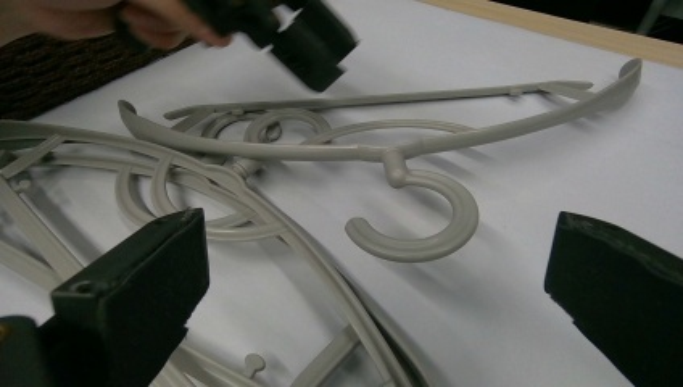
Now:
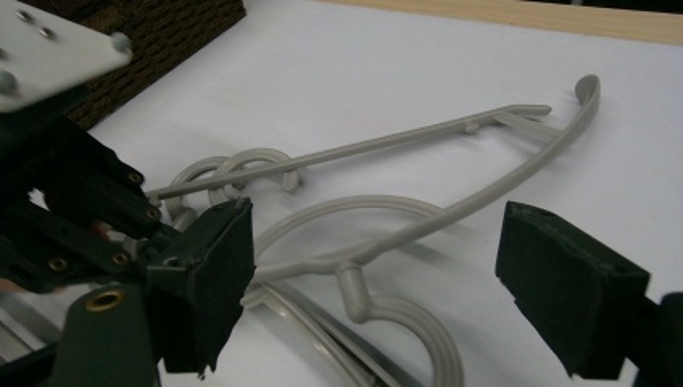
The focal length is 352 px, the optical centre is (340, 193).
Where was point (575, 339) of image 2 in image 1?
on the gripper
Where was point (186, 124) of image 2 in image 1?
[231, 77]
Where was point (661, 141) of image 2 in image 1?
out of view
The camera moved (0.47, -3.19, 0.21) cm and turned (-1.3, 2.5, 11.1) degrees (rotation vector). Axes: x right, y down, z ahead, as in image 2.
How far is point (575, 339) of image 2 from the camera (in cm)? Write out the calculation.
In image 1: it moves with the camera, so can't triangulate
Estimated depth ~ 7.2 cm
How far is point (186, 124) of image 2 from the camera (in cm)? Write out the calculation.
In image 1: (231, 77)
Lens distortion: small
With the camera's turn undone = (231, 77) rotated by (1.3, -2.5, -11.1) degrees = (191, 91)
Disparity in y = 91 - 124 = -33 px
Pixels from centre = 91 - 193 = -102 px
Depth = (focal length * move down - pixels from centre * move ahead) / disparity = (352 * (-3.19) - (-102) * 0.21) / (-33) = (-1122.88 - (-21.42)) / (-33) = -1101.46 / (-33) = 33.4 cm
